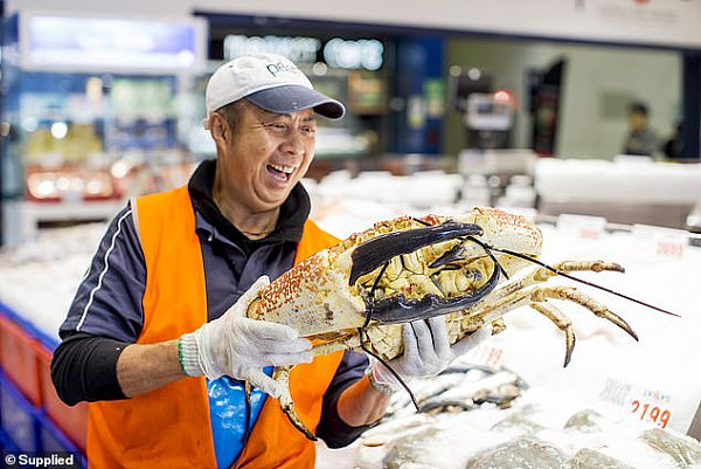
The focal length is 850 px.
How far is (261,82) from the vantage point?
1900 mm

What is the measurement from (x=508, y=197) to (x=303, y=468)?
8.52 ft

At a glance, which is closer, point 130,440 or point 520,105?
point 130,440

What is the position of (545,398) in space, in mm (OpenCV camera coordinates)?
(529, 444, 2309)

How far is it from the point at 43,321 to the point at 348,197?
151cm

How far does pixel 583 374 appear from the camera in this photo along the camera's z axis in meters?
2.33

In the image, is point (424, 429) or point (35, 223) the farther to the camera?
point (35, 223)

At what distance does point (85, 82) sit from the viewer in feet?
22.2

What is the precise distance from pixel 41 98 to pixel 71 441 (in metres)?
4.37

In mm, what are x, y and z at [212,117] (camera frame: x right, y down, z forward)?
(-331, -280, 2033)

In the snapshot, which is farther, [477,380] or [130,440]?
[477,380]

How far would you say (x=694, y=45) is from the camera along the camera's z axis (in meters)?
10.6

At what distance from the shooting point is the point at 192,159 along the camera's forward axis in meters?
6.63

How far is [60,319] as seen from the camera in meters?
3.15

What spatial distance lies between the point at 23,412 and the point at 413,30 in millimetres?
6211

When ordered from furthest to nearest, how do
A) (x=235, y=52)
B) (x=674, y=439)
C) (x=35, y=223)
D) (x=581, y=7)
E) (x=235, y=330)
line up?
1. (x=235, y=52)
2. (x=581, y=7)
3. (x=35, y=223)
4. (x=674, y=439)
5. (x=235, y=330)

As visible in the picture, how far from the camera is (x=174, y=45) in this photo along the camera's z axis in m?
6.50

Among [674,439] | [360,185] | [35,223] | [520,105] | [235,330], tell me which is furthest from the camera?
[520,105]

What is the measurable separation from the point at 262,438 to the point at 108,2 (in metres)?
5.87

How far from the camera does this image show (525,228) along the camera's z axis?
149 cm

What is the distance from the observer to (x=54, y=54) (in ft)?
19.8

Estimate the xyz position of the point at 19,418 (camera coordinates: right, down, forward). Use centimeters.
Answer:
(-138, 76, 354)

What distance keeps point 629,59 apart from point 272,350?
1423 centimetres
